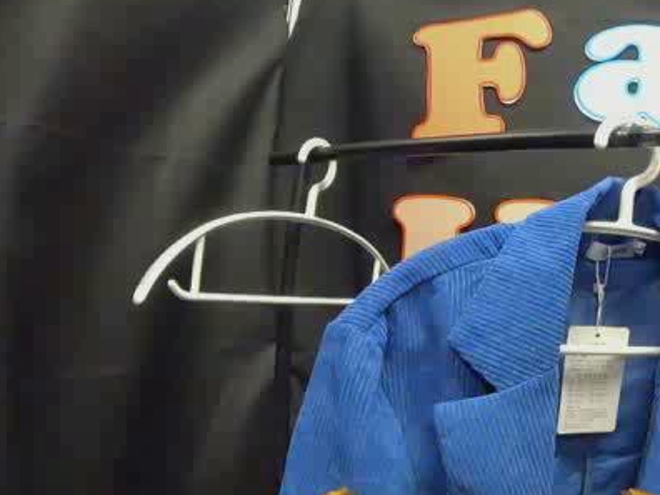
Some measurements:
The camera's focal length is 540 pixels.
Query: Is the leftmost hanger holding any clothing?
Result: No, it's empty.
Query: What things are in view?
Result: A blue jacket with a tag, white hangers, a black rail, colorful letters and a dark backdrop are in view.
Query: the depth at the spot at (182, 409)? (in inches) Round it. Number only.
Result: 34
Query: How far apart, point to point, are the paper tag near (592, 384) and the jacket near (542, 465)? (in inches) Round it. Number only.
Result: 4
Query: i need the depth for the paper tag near (592, 384)
(in inches) Round it. Number only.
Result: 14
Query: Compute the depth of the jacket near (542, 465) in camera coordinates. (in inches) Round it. Number only.
Result: 11
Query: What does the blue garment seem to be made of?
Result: It seems to be made of ribbed corduroy fabric.
